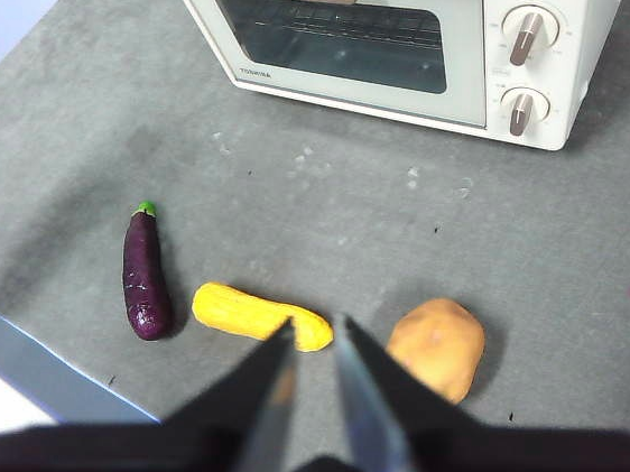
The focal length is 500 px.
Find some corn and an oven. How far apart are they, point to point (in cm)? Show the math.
Corn: at (248, 313), depth ≈ 43.1 cm
Oven: at (422, 40), depth ≈ 40.2 cm
Gap across the image ≈ 26.3 cm
Depth gap = 43.1 − 40.2 = 2.9 cm
Straight-line distance = √(gap across the image² + depth gap²) = √(26.3² + 2.9²) = 26.5 cm
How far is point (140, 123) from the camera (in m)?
0.651
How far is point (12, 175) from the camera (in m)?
0.673
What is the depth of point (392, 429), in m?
0.079
